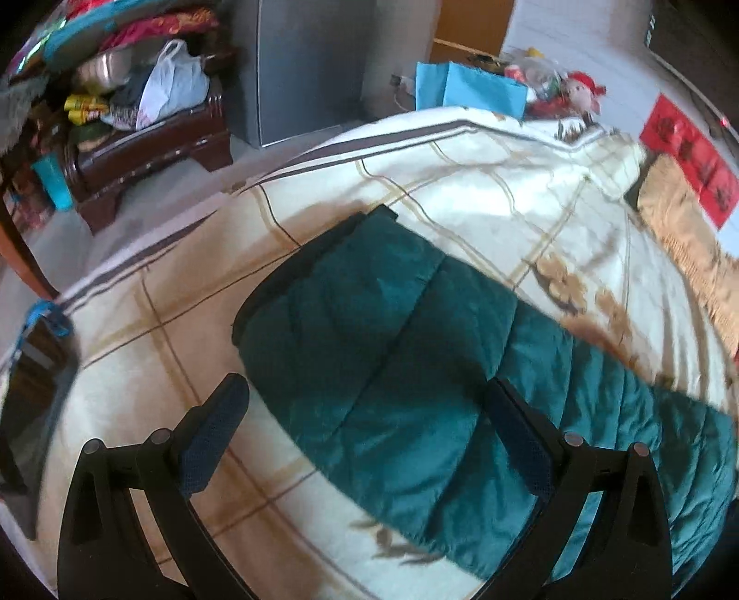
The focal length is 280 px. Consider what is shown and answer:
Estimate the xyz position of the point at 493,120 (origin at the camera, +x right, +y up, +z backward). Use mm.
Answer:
(175, 247, -300)

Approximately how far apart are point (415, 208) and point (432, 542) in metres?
0.20

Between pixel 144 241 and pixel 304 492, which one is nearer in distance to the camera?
pixel 304 492

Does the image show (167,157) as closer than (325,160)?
No

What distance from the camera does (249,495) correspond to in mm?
88

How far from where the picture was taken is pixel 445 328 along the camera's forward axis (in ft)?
0.38

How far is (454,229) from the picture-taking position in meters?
0.19

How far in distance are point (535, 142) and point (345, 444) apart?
1.412ft

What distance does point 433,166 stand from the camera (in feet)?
0.74

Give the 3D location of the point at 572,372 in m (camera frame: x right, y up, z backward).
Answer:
(0.103, -0.035, -0.112)

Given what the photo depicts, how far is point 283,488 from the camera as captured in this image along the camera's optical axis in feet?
0.30

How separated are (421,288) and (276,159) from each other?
1130mm

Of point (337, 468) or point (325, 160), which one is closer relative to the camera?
point (337, 468)

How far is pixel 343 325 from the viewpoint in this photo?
0.11m

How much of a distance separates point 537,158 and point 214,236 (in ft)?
1.14

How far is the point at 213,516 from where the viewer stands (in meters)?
0.08

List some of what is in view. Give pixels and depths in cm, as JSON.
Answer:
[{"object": "bed", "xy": [462, 203], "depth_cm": 20.9}]

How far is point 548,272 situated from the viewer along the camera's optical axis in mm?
188
